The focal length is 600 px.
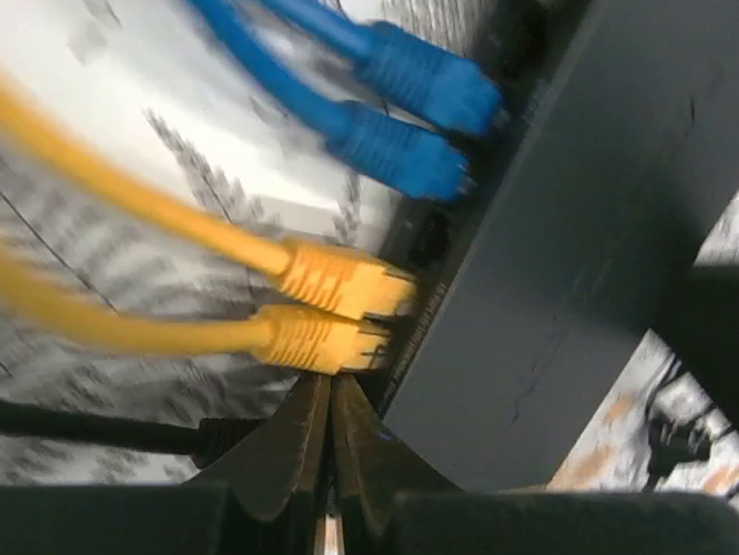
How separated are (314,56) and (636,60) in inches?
2.78

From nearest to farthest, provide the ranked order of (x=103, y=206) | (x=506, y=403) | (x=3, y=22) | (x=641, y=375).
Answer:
1. (x=3, y=22)
2. (x=103, y=206)
3. (x=506, y=403)
4. (x=641, y=375)

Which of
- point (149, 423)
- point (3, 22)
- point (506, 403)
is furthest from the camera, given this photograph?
point (506, 403)

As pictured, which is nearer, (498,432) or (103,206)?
(103,206)

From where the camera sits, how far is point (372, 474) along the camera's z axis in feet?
0.264

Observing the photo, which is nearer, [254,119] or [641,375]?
[254,119]

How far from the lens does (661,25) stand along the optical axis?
13.3cm

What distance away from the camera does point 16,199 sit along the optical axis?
0.096 meters

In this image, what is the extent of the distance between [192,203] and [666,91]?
0.361ft

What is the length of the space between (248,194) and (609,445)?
24.0 centimetres

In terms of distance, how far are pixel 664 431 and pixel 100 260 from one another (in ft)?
0.916

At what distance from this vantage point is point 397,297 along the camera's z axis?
0.453ft

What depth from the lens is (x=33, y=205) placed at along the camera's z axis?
0.321 feet

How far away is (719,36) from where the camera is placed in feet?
0.478

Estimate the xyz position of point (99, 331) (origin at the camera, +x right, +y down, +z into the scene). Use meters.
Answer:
(-0.050, 0.010, 0.109)

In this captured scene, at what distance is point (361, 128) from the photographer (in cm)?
11.4

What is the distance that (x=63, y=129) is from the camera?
9.4 centimetres

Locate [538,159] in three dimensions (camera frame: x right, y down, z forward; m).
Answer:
(0.036, -0.025, 0.132)

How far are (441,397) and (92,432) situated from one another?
0.082 metres

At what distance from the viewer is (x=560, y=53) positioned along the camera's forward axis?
12.4 cm

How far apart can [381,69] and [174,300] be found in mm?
61

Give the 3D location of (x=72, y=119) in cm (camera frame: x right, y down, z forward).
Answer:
(-4.8, -2.6, 9.6)

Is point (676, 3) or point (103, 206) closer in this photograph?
point (103, 206)
